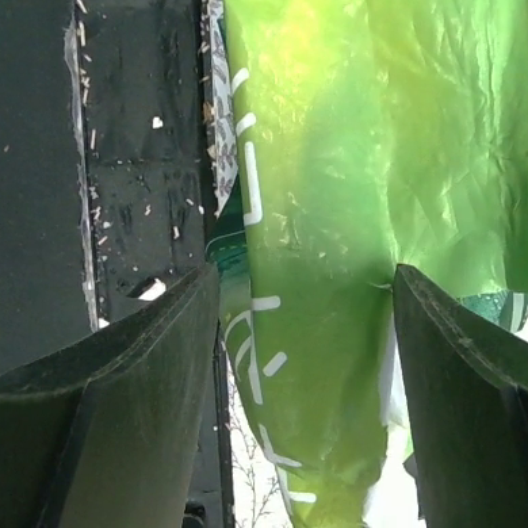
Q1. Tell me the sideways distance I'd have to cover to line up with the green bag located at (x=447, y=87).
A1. I'd say 4.1 cm to the right.

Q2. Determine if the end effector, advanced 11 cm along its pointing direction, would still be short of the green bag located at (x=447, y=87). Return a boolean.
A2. false

